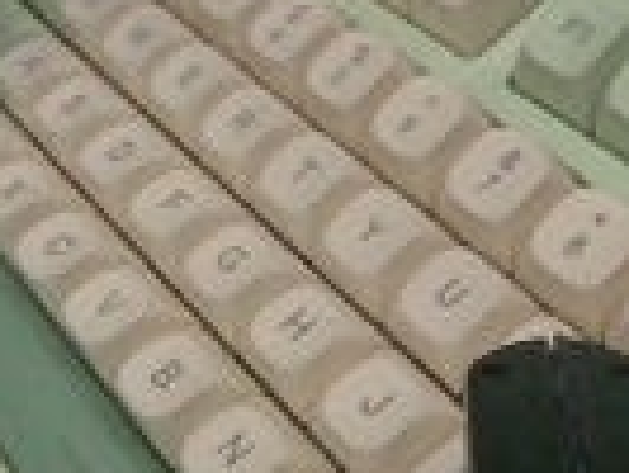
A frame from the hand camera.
Operator: How far does pixel (470, 324) lie from the point of view of this shot? (in cm) Round it.
Robot: 14 cm
Operator: Which is nearer to us in this shot, pixel (253, 271) or pixel (11, 59)?
Robot: pixel (253, 271)
Operator: For the log: distance between pixel (125, 26) and pixel (470, 324)? (in cm) Round it.
Robot: 11 cm
Operator: Looking at this photo, what's the depth of pixel (394, 319)? (in cm) Round it.
Robot: 15 cm
Operator: What's the depth to pixel (63, 267)? (in cm) Round it.
Robot: 18 cm
Operator: Pixel (125, 26) or pixel (532, 470), which one's closer?
Robot: pixel (532, 470)
